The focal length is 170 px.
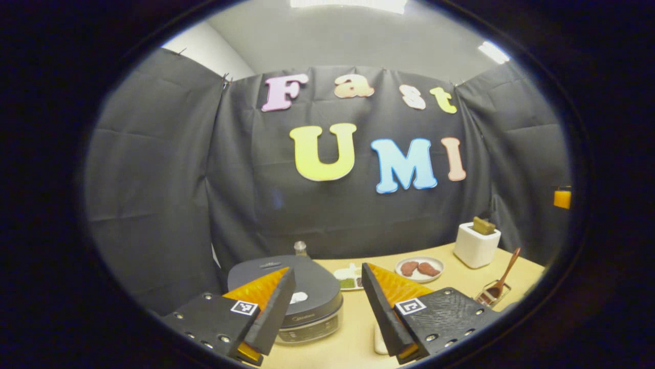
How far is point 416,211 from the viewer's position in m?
0.797

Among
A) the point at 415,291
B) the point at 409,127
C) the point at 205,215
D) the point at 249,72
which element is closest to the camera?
the point at 415,291

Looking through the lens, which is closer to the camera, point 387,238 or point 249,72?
point 387,238

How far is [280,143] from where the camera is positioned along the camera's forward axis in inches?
33.47

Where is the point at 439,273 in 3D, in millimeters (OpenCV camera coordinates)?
(400, 353, 391)

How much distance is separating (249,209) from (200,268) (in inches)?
20.17

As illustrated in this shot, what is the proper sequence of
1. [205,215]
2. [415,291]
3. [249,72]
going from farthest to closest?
[249,72] → [205,215] → [415,291]

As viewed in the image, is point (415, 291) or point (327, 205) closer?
point (415, 291)

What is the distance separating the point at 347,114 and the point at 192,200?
1033mm

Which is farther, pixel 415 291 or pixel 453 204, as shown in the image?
pixel 453 204

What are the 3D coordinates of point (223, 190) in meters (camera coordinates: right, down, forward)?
(-0.597, 0.031, 0.820)

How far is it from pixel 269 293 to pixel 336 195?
73.4 cm

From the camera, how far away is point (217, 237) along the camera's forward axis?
0.792m

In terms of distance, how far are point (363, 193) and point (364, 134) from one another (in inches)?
14.50

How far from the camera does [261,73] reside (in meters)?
0.944

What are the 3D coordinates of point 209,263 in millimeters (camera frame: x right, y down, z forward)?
(-672, 503, 656)

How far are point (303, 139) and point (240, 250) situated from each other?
82.1 cm

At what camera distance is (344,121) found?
0.861 metres

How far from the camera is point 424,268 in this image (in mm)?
470

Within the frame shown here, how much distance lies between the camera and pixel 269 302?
0.267 ft

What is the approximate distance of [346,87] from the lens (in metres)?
0.893

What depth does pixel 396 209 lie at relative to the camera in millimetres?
804

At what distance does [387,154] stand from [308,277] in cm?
77.1
